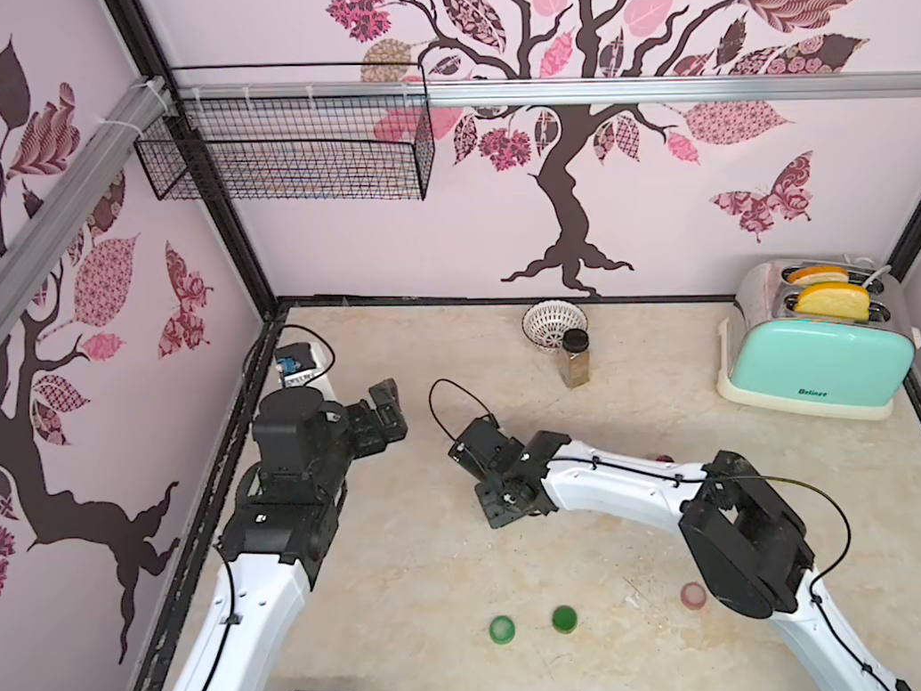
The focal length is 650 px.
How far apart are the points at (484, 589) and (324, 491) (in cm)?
35.8
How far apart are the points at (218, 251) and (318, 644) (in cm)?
67.8
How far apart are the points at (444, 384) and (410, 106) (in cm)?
41.2
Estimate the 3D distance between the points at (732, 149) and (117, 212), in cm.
89.6
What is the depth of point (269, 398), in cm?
60.0
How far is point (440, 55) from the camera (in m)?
0.921
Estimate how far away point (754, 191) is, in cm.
111.3
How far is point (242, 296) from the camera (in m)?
1.198
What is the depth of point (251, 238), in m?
1.160
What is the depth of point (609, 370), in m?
1.129
